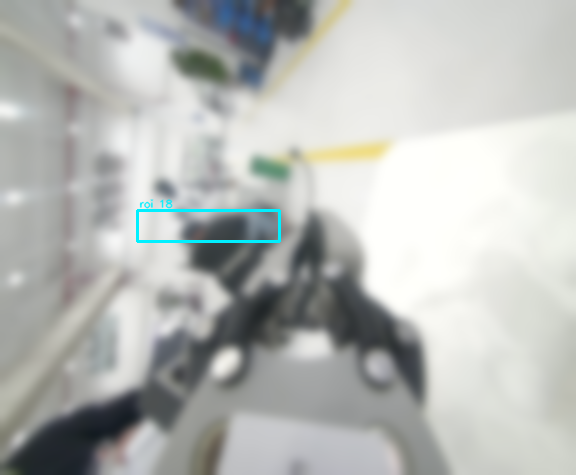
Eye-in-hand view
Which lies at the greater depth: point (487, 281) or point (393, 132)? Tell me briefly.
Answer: Farther: point (393, 132)
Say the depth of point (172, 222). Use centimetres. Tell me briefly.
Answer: I'd estimate 578cm.
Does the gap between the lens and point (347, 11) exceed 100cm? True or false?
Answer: true
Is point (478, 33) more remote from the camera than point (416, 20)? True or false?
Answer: false
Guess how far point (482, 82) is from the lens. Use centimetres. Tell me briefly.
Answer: I'd estimate 89cm.
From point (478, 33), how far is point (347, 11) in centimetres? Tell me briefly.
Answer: Roughly 158cm.
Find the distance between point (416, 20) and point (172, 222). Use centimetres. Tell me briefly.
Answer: Around 653cm, point to point.
